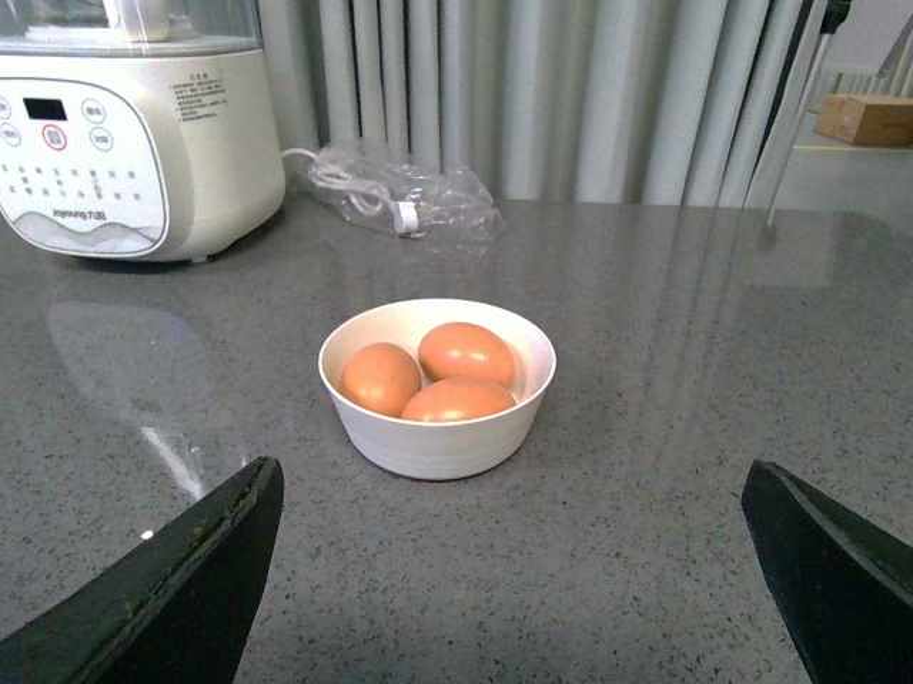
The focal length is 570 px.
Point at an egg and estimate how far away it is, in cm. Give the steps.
Pixel: (448, 399)
Endpoints: (405, 405), (509, 392)
Size in pixels = √((509 - 405)² + (405 - 392)²) = 105 px
True size ≈ 4.9 cm
Distance from the camera = focal length · true size / size in pixels = 570 · 4.9 / 105 = 26.6 cm
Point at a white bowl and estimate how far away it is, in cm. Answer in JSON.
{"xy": [467, 448], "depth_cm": 25.2}
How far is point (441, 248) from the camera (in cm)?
54.8
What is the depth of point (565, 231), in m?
0.595
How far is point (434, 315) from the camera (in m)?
0.335
